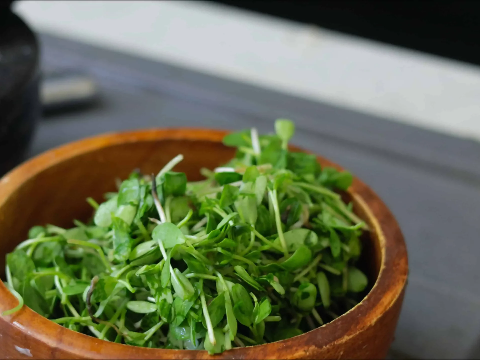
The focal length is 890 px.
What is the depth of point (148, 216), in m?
0.326
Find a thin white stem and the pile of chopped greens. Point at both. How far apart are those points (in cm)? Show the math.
Thin white stem: pixel (278, 218), depth ≈ 31.7 cm
Pile of chopped greens: pixel (203, 253), depth ≈ 30.5 cm
Gap across the image ≈ 2.9 cm
Depth gap = 31.7 − 30.5 = 1.2 cm
Distance = √(gap across the image² + depth gap²) = √(2.9² + 1.2²) = 3.1 cm
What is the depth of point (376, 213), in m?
0.341
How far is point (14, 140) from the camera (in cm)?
41.9
